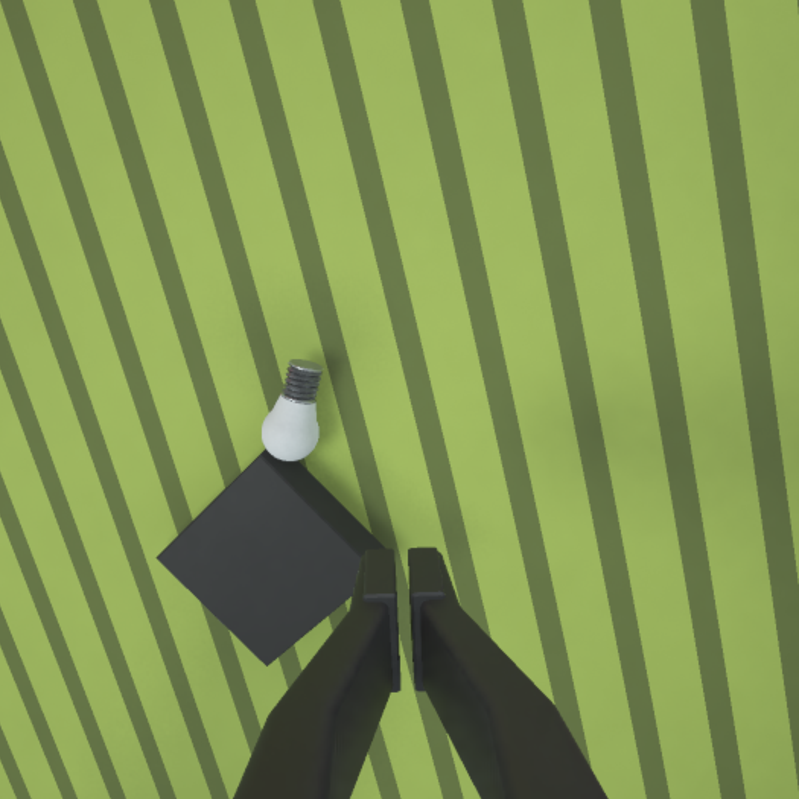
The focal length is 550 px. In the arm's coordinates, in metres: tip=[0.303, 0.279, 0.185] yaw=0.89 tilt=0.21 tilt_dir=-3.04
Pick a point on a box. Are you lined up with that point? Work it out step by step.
Box: pixel (271, 556)
Where the gripper would land: (430, 452)
Offset right in the image ≈ -0.064 m
Offset up in the image ≈ -0.037 m
Image right, in the arm's axes = (cos(yaw), sin(yaw)) = (cos(0.89), sin(0.89)) = (0.629, 0.777)
Image up, in the arm's axes = (-sin(yaw), cos(yaw)) = (-0.777, 0.629)
Move = offset right * image right + offset up * image up = -0.064 * (0.629, 0.777) + (-0.037) * (-0.777, 0.629) = (-0.012, -0.073) m
Target = tip + move = (0.303, 0.279) + (-0.012, -0.073) = (0.291, 0.206) m
Length of the move = sqrt((-0.012)^2 + (-0.073)^2) = 0.074 m
Lined up (within 0.02 m)? 0.074 >= 0.02, so no
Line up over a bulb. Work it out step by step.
Bulb: pixel (294, 414)
Where the gripper would land: (430, 452)
Offset right in the image ≈ -0.050 m
Offset up in the image ≈ 0.022 m
Image right, in the arm's axes = (cos(yaw), sin(yaw)) = (cos(0.89), sin(0.89)) = (0.629, 0.777)
Image up, in the arm's axes = (-sin(yaw), cos(yaw)) = (-0.777, 0.629)
Move = offset right * image right + offset up * image up = -0.050 * (0.629, 0.777) + 0.022 * (-0.777, 0.629) = (-0.049, -0.025) m
Target = tip + move = (0.303, 0.279) + (-0.049, -0.025) = (0.254, 0.254) m
Length of the move = sqrt((-0.049)^2 + (-0.025)^2) = 0.055 m
Lined up to begin with (within 0.02 m)? 0.055 >= 0.02, so no
